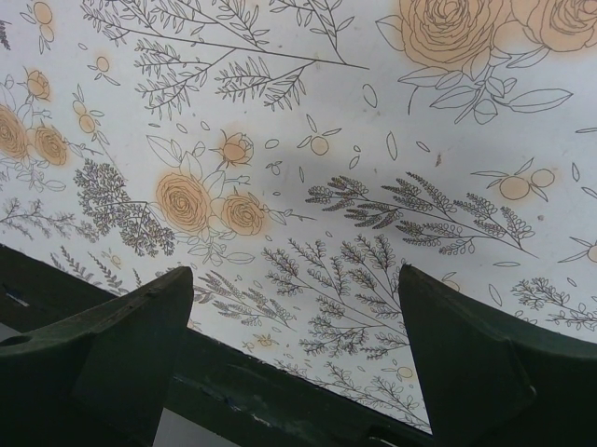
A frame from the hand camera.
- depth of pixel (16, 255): 32.4 centimeters
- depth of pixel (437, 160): 16.4 centimeters
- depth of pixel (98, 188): 24.8 centimeters
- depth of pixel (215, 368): 29.4 centimeters
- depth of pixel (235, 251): 23.0 centimeters
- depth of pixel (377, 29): 14.9 centimeters
